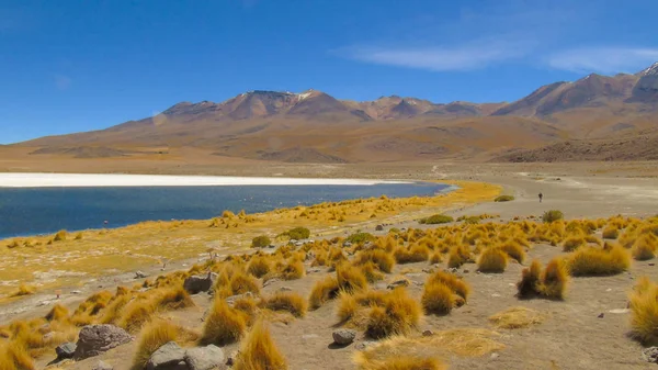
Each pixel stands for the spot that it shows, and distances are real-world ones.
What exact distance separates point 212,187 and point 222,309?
59851mm

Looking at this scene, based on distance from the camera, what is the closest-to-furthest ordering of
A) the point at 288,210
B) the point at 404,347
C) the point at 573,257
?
the point at 404,347 → the point at 573,257 → the point at 288,210

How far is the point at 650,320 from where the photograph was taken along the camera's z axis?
491 centimetres

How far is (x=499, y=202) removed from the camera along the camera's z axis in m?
33.1

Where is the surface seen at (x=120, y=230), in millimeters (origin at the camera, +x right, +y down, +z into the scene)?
(-10270, 2210, 23422)

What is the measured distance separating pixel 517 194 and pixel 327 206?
18096 millimetres

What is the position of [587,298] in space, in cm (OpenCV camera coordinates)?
(373, 163, 689)

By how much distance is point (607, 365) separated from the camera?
4.56 metres

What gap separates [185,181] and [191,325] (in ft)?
226

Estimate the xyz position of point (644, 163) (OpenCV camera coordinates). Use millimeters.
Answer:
(51906, -3611, 78438)

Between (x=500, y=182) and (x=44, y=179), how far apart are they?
67.5 m

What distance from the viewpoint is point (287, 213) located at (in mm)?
30094

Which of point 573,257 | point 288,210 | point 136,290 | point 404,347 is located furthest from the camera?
point 288,210

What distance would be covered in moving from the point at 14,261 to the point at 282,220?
13.7 metres

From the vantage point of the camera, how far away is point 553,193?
40188 millimetres

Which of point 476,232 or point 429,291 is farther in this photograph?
point 476,232

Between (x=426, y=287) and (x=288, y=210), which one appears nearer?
(x=426, y=287)

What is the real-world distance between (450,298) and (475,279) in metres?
2.28

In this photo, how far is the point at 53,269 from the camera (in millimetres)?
15234

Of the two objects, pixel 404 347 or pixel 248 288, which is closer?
pixel 404 347

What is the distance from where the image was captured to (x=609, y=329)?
546 cm

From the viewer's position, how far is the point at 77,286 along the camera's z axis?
13.4m

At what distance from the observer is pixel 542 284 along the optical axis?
711 centimetres
